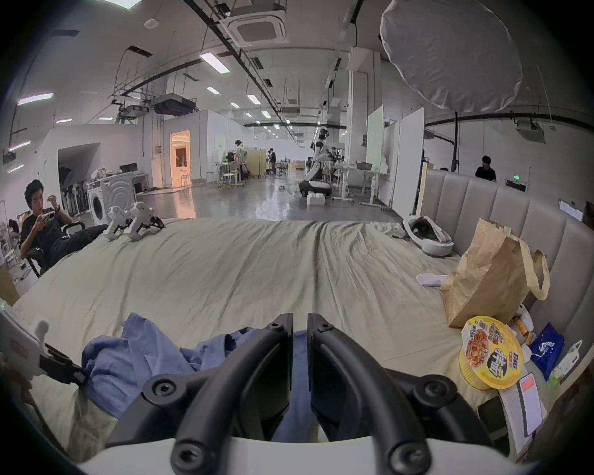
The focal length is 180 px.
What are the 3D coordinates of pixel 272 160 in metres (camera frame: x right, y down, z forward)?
(-0.895, -2.774, 6.248)

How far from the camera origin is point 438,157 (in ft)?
18.765

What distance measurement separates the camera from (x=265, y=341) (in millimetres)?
76

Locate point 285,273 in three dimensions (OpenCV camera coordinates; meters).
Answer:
(-0.033, 0.101, 0.505)

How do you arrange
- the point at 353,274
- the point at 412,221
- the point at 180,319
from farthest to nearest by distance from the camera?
the point at 412,221 → the point at 353,274 → the point at 180,319

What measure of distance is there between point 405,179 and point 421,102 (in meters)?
5.558

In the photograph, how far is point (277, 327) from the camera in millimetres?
88

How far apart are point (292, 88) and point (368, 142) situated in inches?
175.05

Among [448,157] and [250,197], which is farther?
[448,157]

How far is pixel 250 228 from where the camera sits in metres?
0.823

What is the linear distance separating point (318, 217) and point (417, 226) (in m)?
2.009

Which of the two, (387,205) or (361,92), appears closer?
(387,205)

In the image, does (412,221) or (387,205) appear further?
(387,205)

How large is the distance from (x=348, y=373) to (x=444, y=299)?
0.483m

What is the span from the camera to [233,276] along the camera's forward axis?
0.479 metres

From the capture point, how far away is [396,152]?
2.834 m

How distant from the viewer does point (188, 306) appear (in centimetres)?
35.6

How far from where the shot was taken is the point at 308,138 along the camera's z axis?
622.6 cm

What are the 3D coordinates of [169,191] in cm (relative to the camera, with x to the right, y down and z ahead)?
(-429.4, -156.3, 510.1)

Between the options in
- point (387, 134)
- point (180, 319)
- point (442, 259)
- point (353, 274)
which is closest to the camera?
point (180, 319)

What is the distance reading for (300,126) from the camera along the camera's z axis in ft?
19.859

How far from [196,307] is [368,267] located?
0.492 meters

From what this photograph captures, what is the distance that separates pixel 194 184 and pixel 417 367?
7.490 meters
